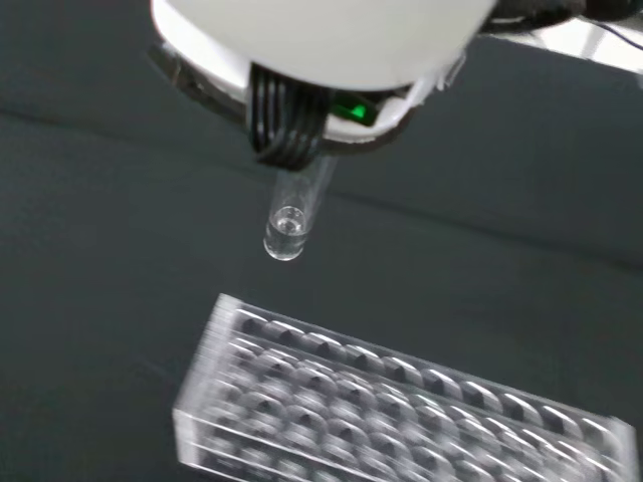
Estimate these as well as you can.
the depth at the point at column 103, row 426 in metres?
The depth is 0.394 m.
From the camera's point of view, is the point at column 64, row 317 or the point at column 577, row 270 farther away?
Farther: the point at column 577, row 270
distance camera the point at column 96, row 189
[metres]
Maybe 0.520 m.
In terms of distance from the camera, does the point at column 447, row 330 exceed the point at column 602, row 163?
No
